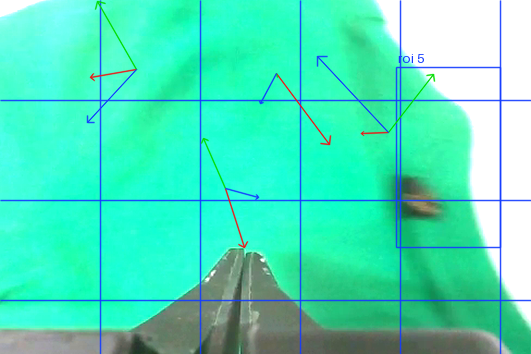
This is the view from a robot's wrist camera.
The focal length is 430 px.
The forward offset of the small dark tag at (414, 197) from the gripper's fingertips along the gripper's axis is 0.9 inches.
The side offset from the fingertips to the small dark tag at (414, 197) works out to 2.5 inches to the right.
